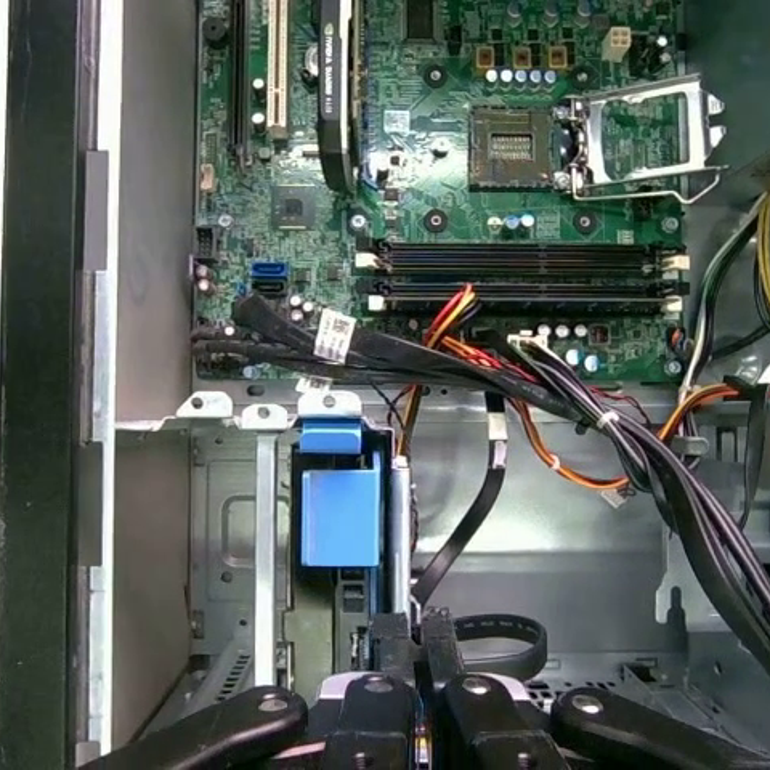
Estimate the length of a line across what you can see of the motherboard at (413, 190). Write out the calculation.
True size ≈ 22.4 cm
Edges: (198, 190), (653, 190)
Apparent size = 653 − 198 = 455 px
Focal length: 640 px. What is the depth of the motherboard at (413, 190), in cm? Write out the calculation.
Distance from the camera = focal length × true size ÷ apparent size = 640 × 22.4 ÷ 455 = 31.5 cm
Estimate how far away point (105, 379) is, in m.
0.164
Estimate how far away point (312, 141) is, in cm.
31.8
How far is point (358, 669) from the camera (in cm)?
17.5
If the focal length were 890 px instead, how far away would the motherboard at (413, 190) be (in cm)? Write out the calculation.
Distance from the camera = focal length × true size ÷ apparent size = 890 × 22.4 ÷ 455 = 43.8 cm
